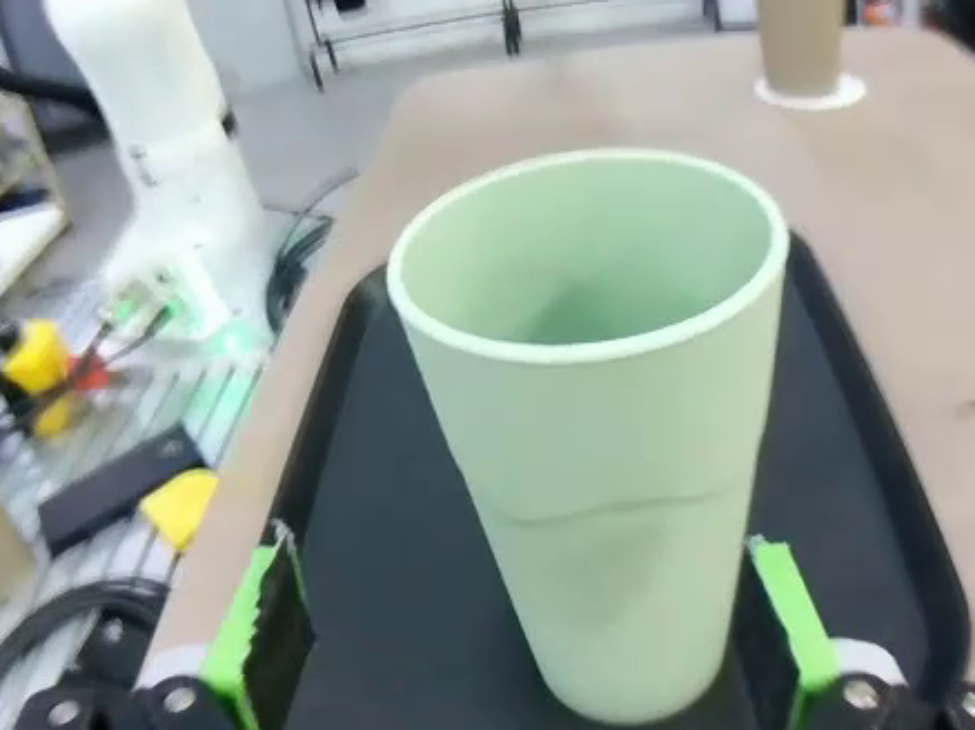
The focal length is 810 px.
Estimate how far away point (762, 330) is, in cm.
15.5
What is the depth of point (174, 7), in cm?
58.1
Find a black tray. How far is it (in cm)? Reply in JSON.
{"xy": [424, 706], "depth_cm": 25.6}
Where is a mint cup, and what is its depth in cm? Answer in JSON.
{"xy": [586, 297], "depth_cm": 22.4}
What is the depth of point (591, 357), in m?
0.141
